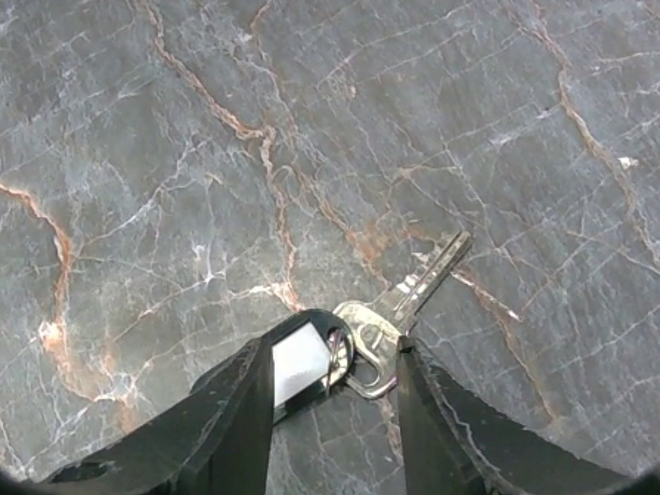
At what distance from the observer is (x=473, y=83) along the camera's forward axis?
19.2cm

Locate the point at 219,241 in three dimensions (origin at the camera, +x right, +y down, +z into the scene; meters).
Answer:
(-0.031, -0.001, 0.182)

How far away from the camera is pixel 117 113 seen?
0.197m

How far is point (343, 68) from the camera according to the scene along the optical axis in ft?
0.644

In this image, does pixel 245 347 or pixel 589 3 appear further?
pixel 589 3

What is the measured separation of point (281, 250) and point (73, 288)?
0.060 metres

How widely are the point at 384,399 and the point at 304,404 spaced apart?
2.1 centimetres

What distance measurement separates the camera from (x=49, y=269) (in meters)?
0.183

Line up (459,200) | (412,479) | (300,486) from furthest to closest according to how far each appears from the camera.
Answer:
(459,200) → (300,486) → (412,479)

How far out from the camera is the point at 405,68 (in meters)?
0.195

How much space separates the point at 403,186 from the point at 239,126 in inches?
2.06

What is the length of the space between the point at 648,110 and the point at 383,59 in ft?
0.260

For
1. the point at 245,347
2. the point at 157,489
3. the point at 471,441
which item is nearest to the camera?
the point at 157,489

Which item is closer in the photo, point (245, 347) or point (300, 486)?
point (245, 347)

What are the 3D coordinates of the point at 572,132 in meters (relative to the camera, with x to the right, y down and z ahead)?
(0.070, -0.033, 0.185)

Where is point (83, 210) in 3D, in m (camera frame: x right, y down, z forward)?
(-0.072, -0.011, 0.188)

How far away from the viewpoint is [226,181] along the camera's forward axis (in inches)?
7.39

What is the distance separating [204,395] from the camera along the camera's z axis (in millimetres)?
106

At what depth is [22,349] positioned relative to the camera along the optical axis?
0.177 m

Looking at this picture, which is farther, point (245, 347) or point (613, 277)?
point (613, 277)

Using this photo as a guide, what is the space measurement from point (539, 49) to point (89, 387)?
6.41 inches

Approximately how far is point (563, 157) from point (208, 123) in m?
0.104

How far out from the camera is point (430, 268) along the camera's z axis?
0.176m
